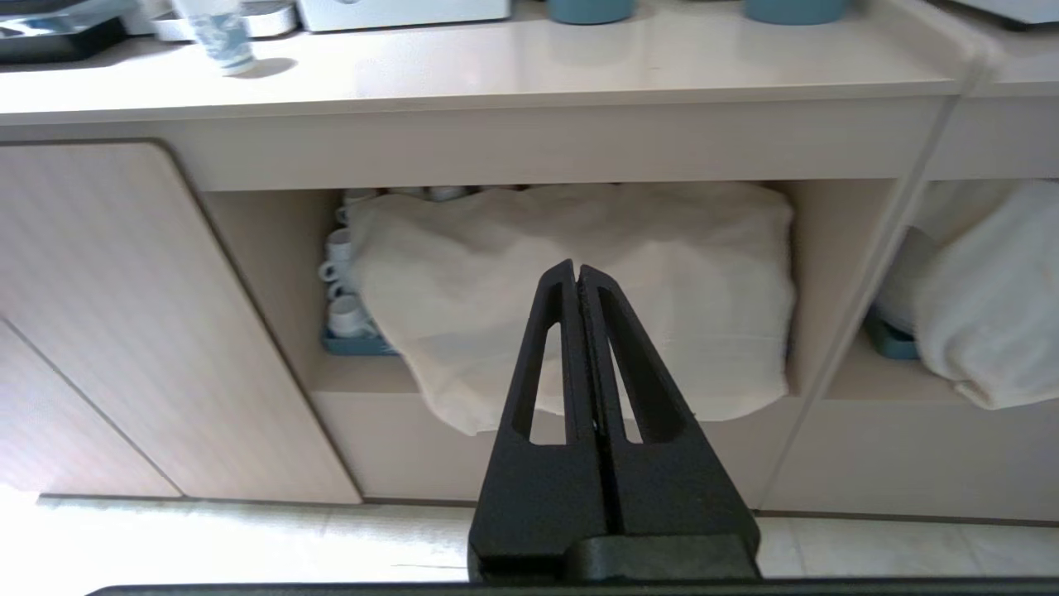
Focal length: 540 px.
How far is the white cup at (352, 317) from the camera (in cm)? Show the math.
Real size ≈ 7.3 cm
Edge pixels: (352, 295), (352, 337)
Size in pixels = 337 - 295 = 42 px
Depth = focal length * real size / size in pixels = 540 * 7.3 / 42 = 93.9 cm
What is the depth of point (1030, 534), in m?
1.040
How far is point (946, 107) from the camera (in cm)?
51.8
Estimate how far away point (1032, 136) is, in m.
0.530
